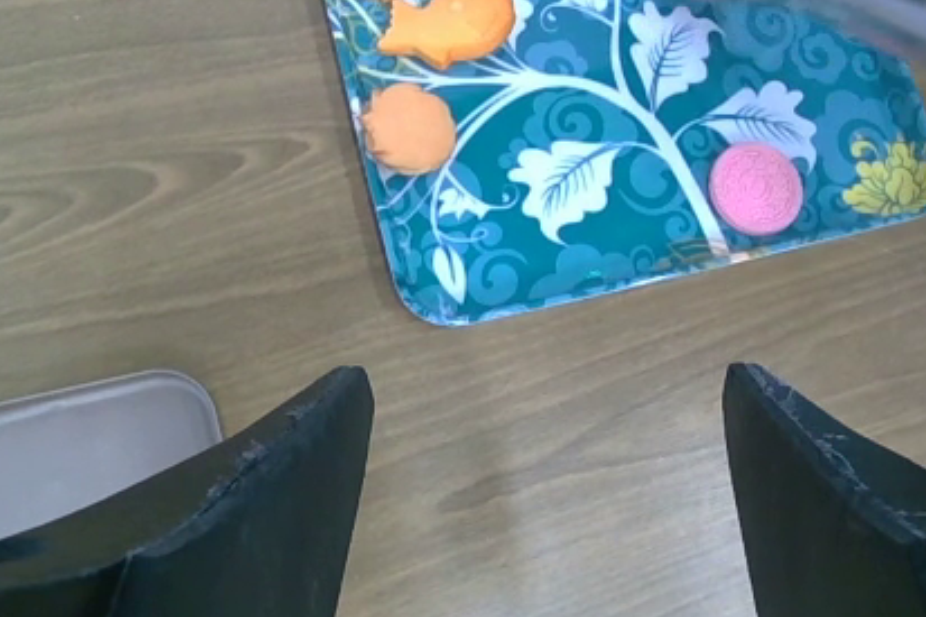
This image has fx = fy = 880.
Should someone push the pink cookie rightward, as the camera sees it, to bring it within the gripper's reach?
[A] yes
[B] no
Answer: [B]
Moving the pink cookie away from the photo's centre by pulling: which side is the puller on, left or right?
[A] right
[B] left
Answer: [A]
